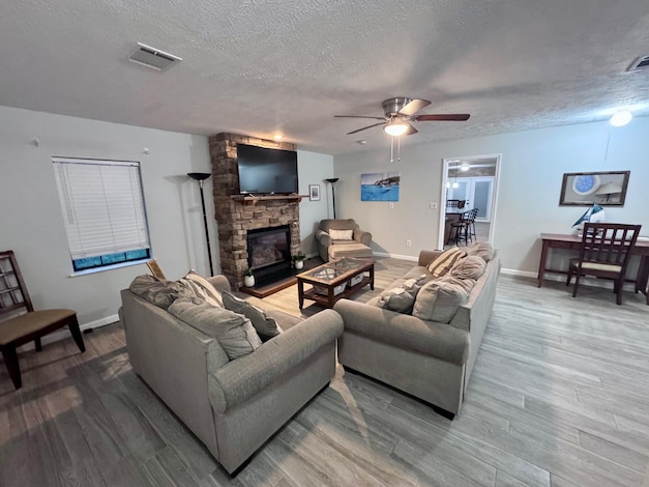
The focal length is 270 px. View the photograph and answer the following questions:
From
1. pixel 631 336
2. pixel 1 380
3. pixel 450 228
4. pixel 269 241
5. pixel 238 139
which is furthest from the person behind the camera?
pixel 450 228

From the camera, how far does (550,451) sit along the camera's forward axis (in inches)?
59.8

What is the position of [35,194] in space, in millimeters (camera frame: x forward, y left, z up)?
(2625, 2842, 488)

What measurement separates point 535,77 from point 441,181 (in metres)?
2.96

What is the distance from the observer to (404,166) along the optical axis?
5.37 metres

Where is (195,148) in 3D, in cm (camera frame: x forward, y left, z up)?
(377, 184, 135)

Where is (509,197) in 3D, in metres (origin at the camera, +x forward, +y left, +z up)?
(4.39, -3.07, 0.77)

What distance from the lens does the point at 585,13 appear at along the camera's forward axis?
4.43 ft

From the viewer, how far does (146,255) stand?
3487 millimetres

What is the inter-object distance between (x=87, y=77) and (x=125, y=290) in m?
1.56

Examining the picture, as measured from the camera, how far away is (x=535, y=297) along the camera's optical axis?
141 inches

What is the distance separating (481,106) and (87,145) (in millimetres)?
4255

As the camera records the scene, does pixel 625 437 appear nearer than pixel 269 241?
Yes

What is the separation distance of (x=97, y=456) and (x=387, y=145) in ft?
17.6

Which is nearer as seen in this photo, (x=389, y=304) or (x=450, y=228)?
(x=389, y=304)

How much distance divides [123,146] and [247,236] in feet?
6.15

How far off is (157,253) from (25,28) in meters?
2.65

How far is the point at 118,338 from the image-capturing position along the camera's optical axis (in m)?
2.84

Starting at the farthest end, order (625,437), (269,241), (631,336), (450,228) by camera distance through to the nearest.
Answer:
(450,228), (269,241), (631,336), (625,437)

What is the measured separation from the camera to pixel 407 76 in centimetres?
200

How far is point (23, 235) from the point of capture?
2.59 meters

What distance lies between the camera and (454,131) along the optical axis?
3.98m

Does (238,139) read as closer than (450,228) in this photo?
Yes
